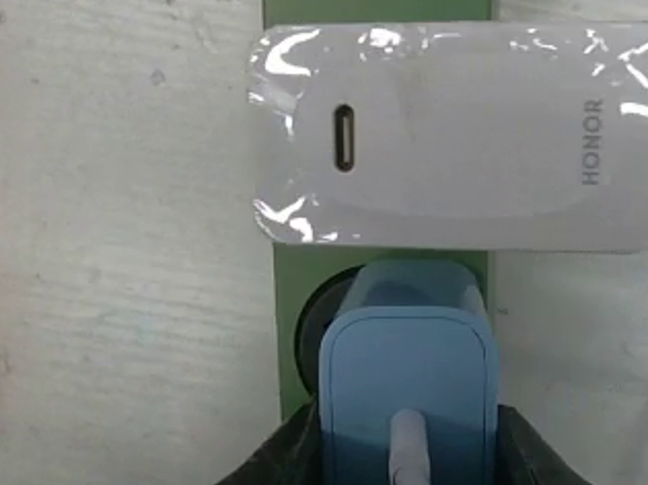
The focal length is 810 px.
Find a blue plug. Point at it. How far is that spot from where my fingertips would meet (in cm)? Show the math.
Where the fingertips would meet: at (410, 426), depth ≈ 14.9 cm
Blue plug: at (408, 342), depth ≈ 12.3 cm
Ahead = object depth - fingertip depth = 12.3 - 14.9 = -2.6 cm
Right of the fingertips ≈ 0.0 cm
Down from the fingertips ≈ -1.6 cm
Total distance = sqrt(ahead^2 + right^2 + down^2) = sqrt((-2.6)^2 + 0.0^2 + (-1.6)^2) = 3.1 cm
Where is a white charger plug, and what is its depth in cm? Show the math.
Position in the image: (490, 136)
Opposite edges: (463, 23), (463, 247)
Span in pixels = 247 - 23 = 224 px
True span ≈ 2.8 cm
Depth = focal length * true span / span in pixels = 810 * 2.8 / 224 = 10.1 cm
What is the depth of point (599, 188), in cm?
10.4
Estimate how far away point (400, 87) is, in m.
0.104
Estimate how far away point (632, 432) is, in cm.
19.9
